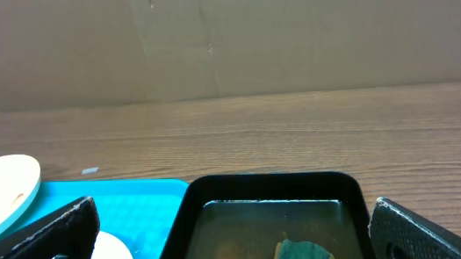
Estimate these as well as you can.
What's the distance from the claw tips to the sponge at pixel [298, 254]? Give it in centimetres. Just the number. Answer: 20.5
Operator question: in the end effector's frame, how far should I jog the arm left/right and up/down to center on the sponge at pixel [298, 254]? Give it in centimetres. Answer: 6.1 right, 16.1 down
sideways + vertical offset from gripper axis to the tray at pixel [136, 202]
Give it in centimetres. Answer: 12.8 left, 19.7 down
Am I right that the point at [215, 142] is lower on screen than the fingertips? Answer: no
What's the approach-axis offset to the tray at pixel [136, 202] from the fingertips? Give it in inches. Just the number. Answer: 8.5
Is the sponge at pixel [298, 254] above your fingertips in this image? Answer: no
